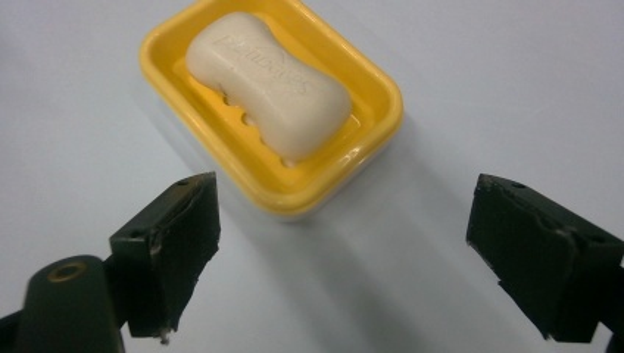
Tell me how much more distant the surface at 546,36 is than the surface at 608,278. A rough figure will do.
16cm
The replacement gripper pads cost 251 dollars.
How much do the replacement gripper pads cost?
251 dollars
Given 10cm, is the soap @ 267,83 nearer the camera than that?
no
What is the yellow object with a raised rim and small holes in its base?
A soap dish
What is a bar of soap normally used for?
Washing hands or body
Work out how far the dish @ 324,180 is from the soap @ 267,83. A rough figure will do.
5cm
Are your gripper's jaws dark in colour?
Yes, the gripper's jaws are dark.
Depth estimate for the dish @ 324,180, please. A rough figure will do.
15cm
